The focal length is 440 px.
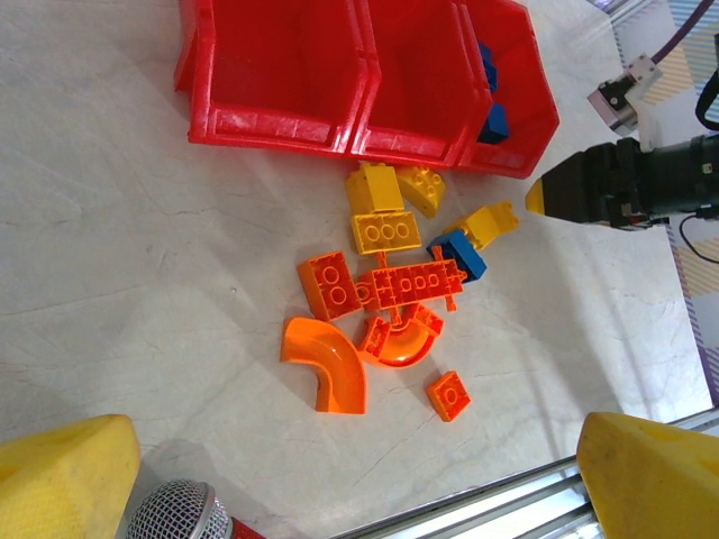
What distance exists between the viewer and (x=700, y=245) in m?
0.737

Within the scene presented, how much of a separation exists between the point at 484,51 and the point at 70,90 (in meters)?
0.407

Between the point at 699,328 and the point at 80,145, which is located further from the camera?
the point at 699,328

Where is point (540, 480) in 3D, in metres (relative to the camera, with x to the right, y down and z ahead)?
(0.185, 0.206, 0.430)

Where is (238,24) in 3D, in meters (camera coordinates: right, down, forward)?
(-0.094, -0.203, 0.360)

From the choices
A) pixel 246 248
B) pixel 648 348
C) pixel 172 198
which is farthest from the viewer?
pixel 648 348

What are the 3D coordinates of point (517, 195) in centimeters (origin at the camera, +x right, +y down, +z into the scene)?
(19.4, -8.9, 51.8)

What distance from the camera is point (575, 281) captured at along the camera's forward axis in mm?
542

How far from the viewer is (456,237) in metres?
0.399

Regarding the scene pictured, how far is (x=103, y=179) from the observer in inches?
11.04

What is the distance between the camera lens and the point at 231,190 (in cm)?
32.7

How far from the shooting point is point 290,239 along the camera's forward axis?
1.124ft

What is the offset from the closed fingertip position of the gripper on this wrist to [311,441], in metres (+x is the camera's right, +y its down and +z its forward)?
(-0.030, 0.087, 0.221)

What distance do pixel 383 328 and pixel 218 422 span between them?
0.455 ft

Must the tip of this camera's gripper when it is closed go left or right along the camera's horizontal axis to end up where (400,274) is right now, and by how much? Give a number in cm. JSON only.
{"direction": "right", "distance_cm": 3.9}

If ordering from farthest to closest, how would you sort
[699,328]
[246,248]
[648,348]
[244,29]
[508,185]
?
[699,328] > [648,348] > [508,185] > [244,29] > [246,248]

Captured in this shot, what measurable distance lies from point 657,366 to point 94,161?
0.699 m

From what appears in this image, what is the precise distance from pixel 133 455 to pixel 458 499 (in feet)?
1.136

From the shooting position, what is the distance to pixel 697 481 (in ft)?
0.207

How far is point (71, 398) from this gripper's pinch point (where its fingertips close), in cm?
22.2

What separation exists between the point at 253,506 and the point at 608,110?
0.413 metres

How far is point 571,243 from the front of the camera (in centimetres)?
55.8

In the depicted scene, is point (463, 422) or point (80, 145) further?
point (463, 422)

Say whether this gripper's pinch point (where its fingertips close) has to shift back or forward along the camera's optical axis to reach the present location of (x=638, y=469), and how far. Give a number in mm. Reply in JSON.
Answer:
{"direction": "back", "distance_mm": 18}

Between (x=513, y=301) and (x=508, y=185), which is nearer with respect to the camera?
(x=513, y=301)

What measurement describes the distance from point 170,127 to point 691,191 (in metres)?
0.387

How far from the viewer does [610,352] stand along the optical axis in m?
0.547
